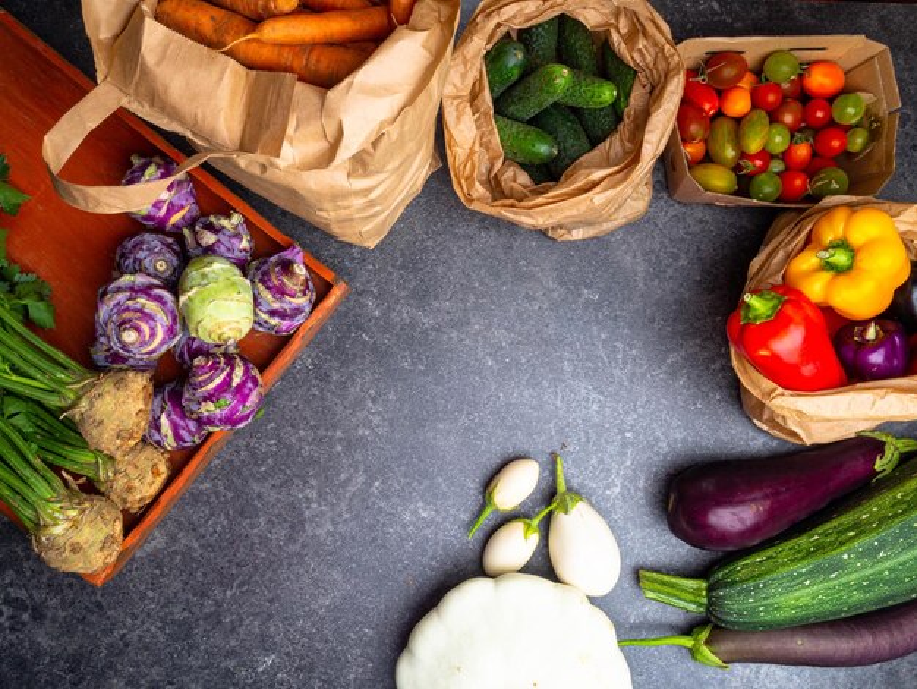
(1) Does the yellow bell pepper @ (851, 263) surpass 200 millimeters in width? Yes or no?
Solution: No.
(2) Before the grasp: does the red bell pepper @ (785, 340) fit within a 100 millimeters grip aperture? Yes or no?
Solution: Yes.
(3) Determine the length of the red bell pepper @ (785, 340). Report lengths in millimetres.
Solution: 102 millimeters.
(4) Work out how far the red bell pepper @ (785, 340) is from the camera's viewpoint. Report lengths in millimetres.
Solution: 942 millimeters.
